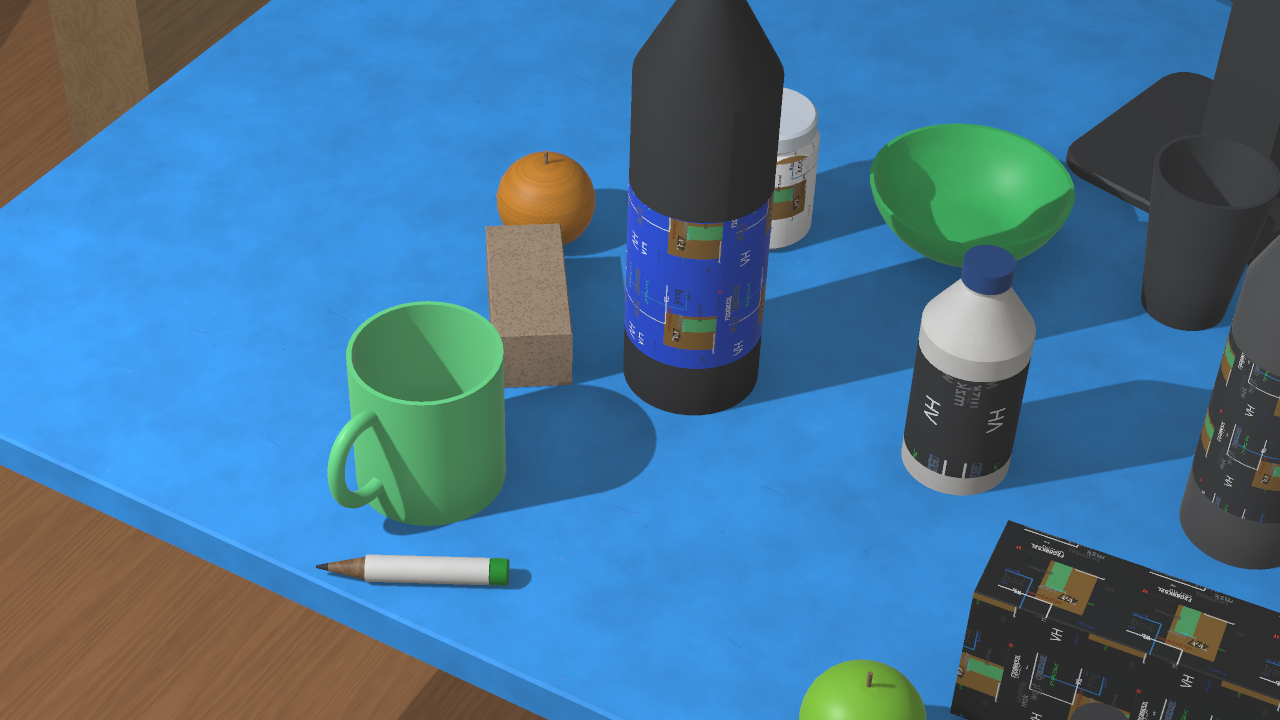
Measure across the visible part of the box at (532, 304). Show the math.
Real size ≈ 5.0 cm
Endpoints: (489, 307), (568, 303)
Size in pixels = √((568 - 489)² + (307 - 303)²) = 79 px
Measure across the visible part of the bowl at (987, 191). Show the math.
Real size ≈ 13.6 cm
Endpoints: (876, 203), (1072, 182)
Size in pixels = √((1072 - 876)² + (203 - 182)²) = 197 px
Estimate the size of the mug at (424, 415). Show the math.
Real size ≈ 13.4 cm
Endpoints: (407, 523), (443, 302)
Size in pixels = √((443 - 407)² + (523 - 302)²) = 224 px
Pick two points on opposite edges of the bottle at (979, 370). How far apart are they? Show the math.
Real size ≈ 6.5 cm
Endpoints: (915, 360), (1026, 378)
Size in pixels = √((1026 - 915)² + (378 - 360)²) = 112 px
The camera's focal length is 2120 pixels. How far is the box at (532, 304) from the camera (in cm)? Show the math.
Distance from the camera = focal length · real size / size in pixels = 2120 · 5.0 / 79 = 134.2 cm
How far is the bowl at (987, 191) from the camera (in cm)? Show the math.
Distance from the camera = focal length · real size / size in pixels = 2120 · 13.6 / 197 = 146.4 cm
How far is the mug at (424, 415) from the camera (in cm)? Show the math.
Distance from the camera = focal length · real size / size in pixels = 2120 · 13.4 / 224 = 126.8 cm
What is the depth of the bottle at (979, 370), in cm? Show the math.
Distance from the camera = focal length · real size / size in pixels = 2120 · 6.5 / 112 = 123.0 cm
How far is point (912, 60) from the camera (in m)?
1.657
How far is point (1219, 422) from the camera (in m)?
1.219
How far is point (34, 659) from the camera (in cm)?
208.8
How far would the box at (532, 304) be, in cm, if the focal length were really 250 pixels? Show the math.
Distance from the camera = focal length · real size / size in pixels = 250 · 5.0 / 79 = 15.8 cm
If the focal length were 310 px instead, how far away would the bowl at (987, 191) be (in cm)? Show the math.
Distance from the camera = focal length · real size / size in pixels = 310 · 13.6 / 197 = 21.4 cm
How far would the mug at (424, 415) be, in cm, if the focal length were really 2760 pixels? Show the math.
Distance from the camera = focal length · real size / size in pixels = 2760 · 13.4 / 224 = 165.1 cm
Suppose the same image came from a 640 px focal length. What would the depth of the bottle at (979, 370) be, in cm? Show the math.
Distance from the camera = focal length · real size / size in pixels = 640 · 6.5 / 112 = 37.1 cm
